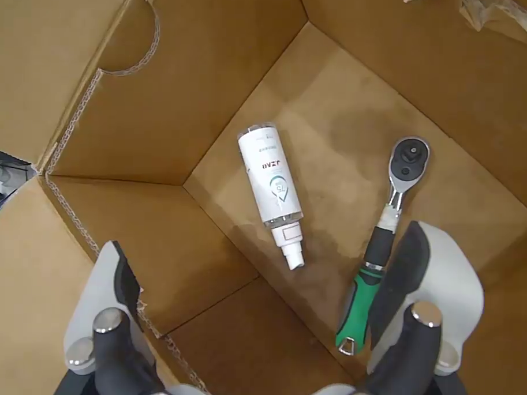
Q: Using the box at column 154, row 98 as the origin, is the white spray bottle up or down along the image's vertical axis?
A: down
Q: If we moved the box at column 154, row 98 instead of the camera, which way sideways would it need to go to be horizontally centred in the photo?
A: right
Q: Taking the white spray bottle as the fixed target, in which direction, right or left, must the box at column 154, row 98 travel within the frame?
A: right
Q: Is the white spray bottle slimmer than 2.7 cm? True or false?
A: false
